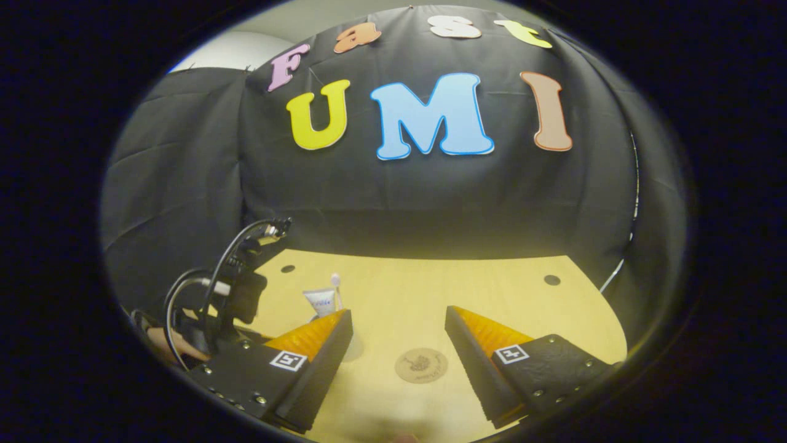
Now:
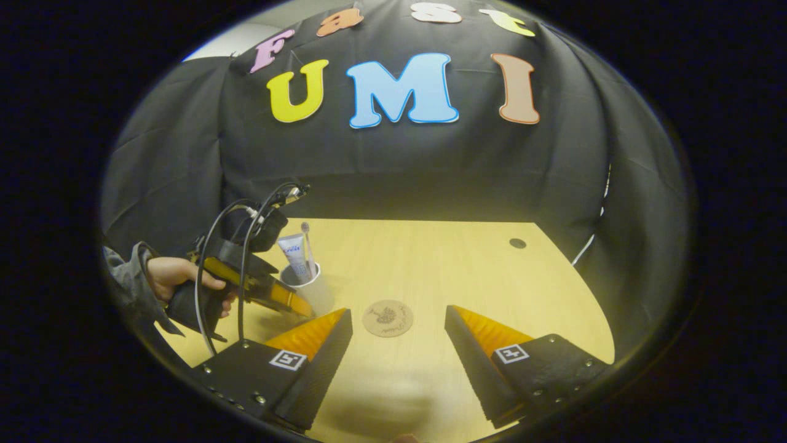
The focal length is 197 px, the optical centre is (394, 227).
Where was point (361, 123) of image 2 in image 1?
[389, 155]
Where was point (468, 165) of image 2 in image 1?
[504, 200]
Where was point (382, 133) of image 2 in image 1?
[413, 166]
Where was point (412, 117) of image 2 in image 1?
[444, 148]
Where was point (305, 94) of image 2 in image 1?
[328, 119]
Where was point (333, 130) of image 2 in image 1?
[359, 160]
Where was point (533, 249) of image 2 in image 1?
[567, 285]
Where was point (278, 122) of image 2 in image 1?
[301, 149]
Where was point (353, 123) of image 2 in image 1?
[380, 154]
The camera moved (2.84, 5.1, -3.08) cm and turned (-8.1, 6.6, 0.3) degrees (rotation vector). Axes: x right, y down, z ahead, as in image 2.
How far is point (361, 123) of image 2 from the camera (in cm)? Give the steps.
Match in image 1: (389, 155)
Lens distortion: too large to triangulate
Depth ≈ 56.0 cm
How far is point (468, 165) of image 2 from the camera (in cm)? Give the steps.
Match in image 1: (504, 200)
Lens distortion: too large to triangulate
Depth ≈ 53.4 cm
